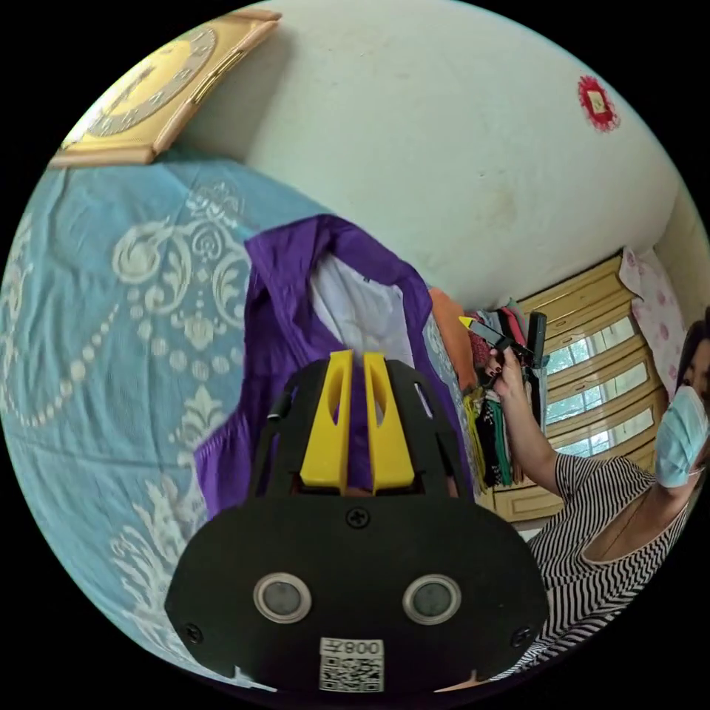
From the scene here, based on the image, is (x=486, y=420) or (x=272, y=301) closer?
(x=272, y=301)

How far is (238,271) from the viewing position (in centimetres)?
20.8

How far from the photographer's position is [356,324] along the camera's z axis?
320 millimetres

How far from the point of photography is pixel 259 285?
20.6 centimetres

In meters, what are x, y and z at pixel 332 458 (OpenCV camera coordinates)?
(-0.009, 0.034, 0.068)

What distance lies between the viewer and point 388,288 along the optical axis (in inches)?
18.03

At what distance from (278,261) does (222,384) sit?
5.76 inches

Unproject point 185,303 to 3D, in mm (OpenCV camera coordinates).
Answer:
(-164, -55, 153)

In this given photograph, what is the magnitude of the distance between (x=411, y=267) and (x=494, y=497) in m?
1.772

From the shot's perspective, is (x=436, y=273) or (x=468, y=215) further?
(x=436, y=273)

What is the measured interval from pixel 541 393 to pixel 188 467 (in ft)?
3.981

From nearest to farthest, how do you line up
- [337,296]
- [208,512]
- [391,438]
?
1. [391,438]
2. [208,512]
3. [337,296]

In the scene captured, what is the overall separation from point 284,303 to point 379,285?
276 millimetres

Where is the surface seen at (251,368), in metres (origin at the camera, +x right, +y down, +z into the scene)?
(-0.098, 0.007, 0.178)

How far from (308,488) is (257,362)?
0.153m

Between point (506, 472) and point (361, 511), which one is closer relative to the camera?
point (361, 511)

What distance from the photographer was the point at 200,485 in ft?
0.375

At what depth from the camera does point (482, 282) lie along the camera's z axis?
89.3 cm

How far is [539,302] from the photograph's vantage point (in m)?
1.091

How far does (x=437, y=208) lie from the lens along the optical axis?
0.464 meters

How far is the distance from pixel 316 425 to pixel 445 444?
51 mm

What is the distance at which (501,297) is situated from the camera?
110.4 cm

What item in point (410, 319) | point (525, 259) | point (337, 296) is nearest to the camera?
point (337, 296)
